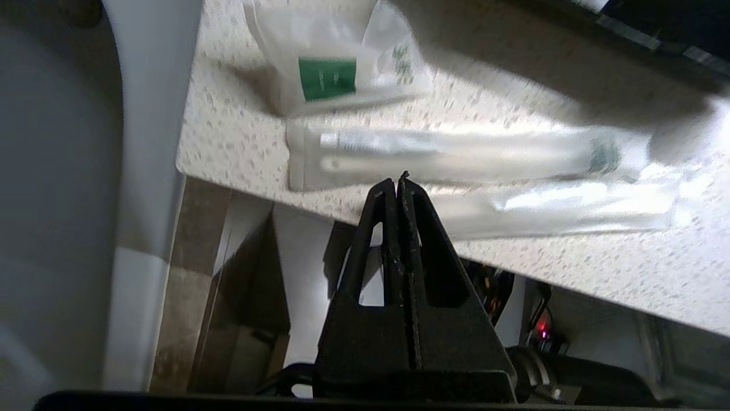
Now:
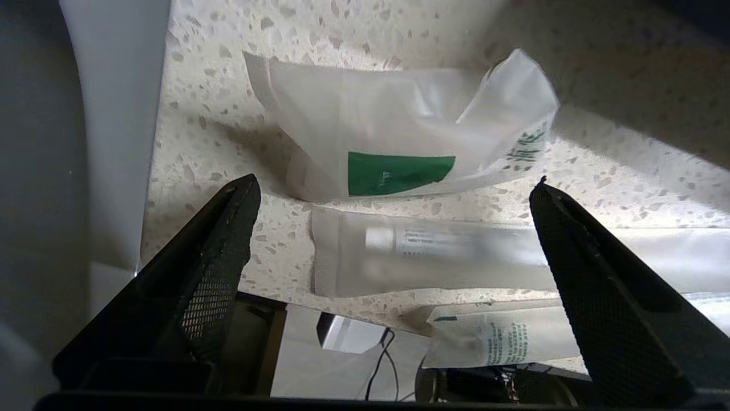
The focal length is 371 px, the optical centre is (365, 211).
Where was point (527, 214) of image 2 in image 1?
[428, 125]
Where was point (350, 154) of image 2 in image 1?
[299, 59]
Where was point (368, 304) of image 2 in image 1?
[329, 200]
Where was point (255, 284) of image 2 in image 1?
[250, 184]
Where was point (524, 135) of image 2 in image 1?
[395, 50]
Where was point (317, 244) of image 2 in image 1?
[291, 149]
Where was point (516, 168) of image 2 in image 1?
[405, 81]
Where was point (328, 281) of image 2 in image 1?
[299, 176]
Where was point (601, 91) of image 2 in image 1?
[458, 38]
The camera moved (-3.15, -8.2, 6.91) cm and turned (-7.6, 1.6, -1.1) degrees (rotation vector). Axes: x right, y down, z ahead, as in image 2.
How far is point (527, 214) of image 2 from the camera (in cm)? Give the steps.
Match in image 1: (428, 125)
Lens distortion: small
Corrected for the turn = (428, 125) rotated by (7.6, -1.6, 1.1) degrees = (422, 73)
Disparity in y = 73 - 214 = -141 px
Pixels from centre = 73 - 211 = -138 px
Depth = (focal length * move down - pixels from centre * move ahead) / disparity = (371 * (-8.2) - (-138) * 6.91) / (-141) = (-3042.2 - (-953.58)) / (-141) = -2088.62 / (-141) = 14.8 cm
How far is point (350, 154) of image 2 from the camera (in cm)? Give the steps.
Match in image 1: (299, 59)
Lens distortion: small
Corrected for the turn = (299, 59) rotated by (7.6, -1.6, 1.1) degrees = (287, -5)
Disparity in y = -5 - 154 = -159 px
Pixels from centre = -5 - 211 = -216 px
Depth = (focal length * move down - pixels from centre * move ahead) / disparity = (371 * (-8.2) - (-216) * 6.91) / (-159) = (-3042.2 - (-1492.56)) / (-159) = -1549.64 / (-159) = 9.7 cm
